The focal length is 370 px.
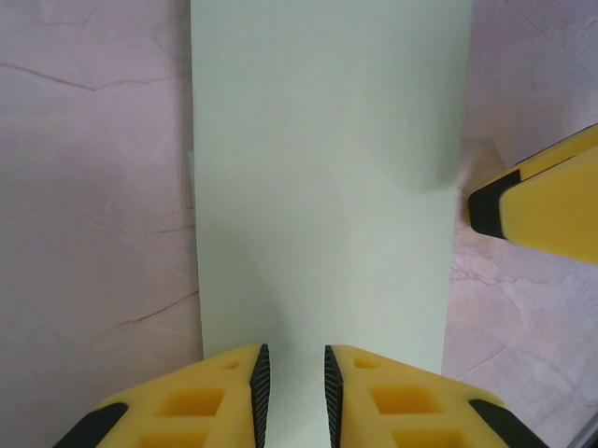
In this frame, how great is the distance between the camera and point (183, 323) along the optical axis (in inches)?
3.40

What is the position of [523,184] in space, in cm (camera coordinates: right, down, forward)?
(6.3, -1.1, 9.9)

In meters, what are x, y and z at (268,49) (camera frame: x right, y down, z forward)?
(-0.006, -0.045, 0.093)

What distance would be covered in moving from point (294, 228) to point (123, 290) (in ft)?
0.149

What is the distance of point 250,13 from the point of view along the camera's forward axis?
0.294 feet

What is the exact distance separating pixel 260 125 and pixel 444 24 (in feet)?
0.282

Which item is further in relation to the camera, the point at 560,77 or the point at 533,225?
the point at 560,77

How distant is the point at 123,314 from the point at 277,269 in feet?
0.127

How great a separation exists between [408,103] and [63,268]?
0.362ft

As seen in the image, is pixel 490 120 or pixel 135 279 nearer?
pixel 135 279

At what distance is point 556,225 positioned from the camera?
93 millimetres

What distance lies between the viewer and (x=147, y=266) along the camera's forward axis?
81mm

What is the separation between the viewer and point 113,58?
0.244 feet

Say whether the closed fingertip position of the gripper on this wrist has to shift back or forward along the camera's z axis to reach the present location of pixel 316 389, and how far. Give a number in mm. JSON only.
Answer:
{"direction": "forward", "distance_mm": 18}

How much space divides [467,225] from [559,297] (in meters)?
0.101

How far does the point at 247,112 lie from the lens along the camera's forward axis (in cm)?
9.1

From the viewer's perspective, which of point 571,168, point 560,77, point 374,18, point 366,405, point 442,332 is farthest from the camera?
point 560,77

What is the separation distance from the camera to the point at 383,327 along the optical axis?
125 millimetres

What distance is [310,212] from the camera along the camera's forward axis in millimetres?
104

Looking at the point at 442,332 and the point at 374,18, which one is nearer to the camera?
the point at 374,18

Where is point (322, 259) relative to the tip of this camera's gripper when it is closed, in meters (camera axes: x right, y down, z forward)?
(0.008, -0.025, 0.015)

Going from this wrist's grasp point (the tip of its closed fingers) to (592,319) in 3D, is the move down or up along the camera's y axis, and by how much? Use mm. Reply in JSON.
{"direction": "down", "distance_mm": 25}

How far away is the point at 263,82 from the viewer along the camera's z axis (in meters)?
0.093

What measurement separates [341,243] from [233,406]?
0.060 metres

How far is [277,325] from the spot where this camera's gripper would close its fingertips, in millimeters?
12

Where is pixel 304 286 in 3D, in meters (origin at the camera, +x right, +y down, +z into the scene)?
(0.003, 0.017, 0.105)

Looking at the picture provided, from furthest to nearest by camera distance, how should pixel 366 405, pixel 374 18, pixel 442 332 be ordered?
pixel 442 332, pixel 374 18, pixel 366 405
